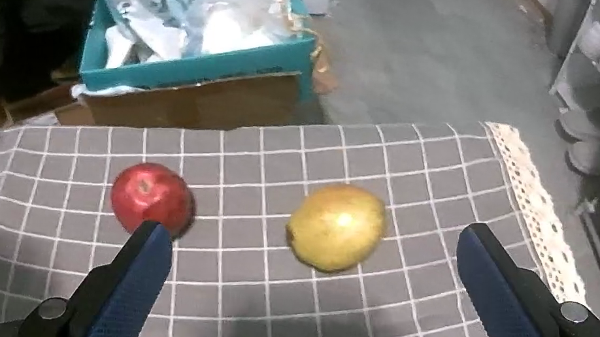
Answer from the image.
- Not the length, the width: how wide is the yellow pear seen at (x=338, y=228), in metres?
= 0.069
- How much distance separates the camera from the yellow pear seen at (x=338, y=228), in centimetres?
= 30.1
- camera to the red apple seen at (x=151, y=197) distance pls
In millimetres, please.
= 306
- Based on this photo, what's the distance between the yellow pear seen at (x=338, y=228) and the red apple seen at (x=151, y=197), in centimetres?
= 15.2
